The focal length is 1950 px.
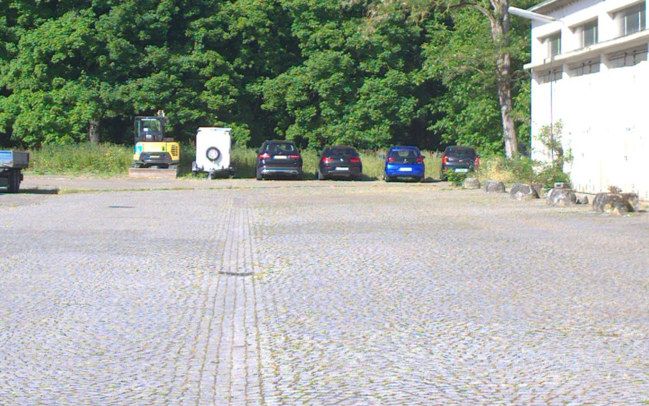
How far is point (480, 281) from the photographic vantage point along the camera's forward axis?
2139cm

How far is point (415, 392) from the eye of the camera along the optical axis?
1182 cm

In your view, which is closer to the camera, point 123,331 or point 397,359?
point 397,359

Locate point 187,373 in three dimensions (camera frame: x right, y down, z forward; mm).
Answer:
(-918, 1137, 13095)

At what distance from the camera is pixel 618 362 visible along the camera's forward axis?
43.4ft

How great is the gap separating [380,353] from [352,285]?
7.03m

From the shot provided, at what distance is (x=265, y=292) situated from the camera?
21.0m

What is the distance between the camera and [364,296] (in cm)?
1977

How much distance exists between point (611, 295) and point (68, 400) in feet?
28.5

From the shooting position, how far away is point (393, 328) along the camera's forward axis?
53.3 feet

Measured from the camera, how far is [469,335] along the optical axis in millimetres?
15415

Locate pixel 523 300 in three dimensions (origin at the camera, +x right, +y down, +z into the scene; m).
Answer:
(1.91, 0.93, 18.84)

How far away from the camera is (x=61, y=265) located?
24586mm

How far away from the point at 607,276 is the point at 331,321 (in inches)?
217

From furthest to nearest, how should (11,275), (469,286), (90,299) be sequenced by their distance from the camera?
1. (11,275)
2. (469,286)
3. (90,299)

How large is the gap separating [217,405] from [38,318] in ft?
18.3

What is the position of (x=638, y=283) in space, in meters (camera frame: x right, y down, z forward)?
(3.27, 0.83, 20.51)

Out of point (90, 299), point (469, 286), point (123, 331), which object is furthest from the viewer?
point (469, 286)

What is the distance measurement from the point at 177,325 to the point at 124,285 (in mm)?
4403

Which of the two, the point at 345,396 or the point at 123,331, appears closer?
the point at 345,396

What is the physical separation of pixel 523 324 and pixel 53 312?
428 cm

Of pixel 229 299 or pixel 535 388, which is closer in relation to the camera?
pixel 535 388

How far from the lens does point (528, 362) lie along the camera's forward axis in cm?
1351
